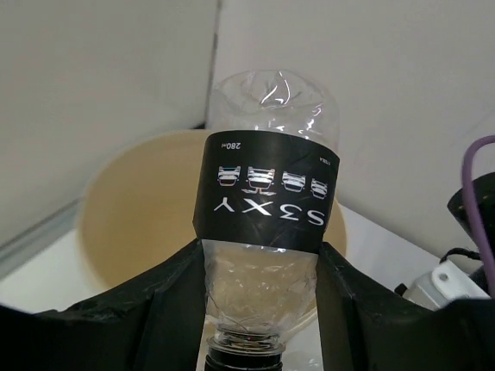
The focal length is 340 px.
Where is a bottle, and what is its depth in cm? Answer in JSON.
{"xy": [261, 219], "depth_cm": 12.0}
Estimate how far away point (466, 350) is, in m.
0.036
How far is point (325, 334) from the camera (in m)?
0.112
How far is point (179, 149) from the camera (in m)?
0.355
